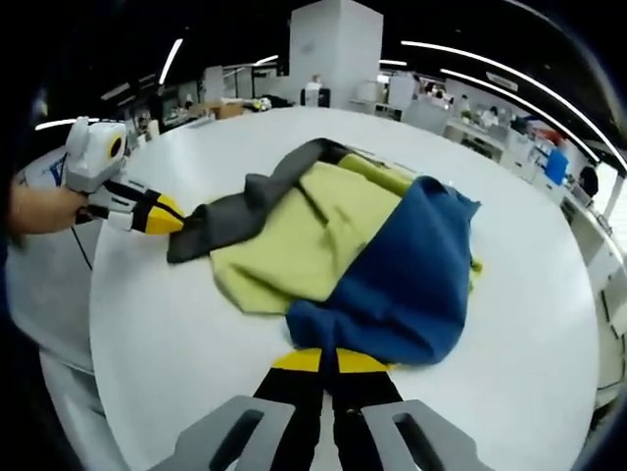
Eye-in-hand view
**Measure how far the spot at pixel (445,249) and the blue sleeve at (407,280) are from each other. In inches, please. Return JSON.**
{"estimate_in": 1.4}

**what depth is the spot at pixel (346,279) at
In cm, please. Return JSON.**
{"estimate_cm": 14.0}

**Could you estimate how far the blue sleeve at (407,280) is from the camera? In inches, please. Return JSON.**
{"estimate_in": 5.1}

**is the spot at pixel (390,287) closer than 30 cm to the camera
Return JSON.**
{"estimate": true}

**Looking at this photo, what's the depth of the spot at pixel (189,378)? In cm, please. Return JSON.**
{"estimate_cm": 10.4}

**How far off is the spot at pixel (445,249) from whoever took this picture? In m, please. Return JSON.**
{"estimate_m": 0.126}

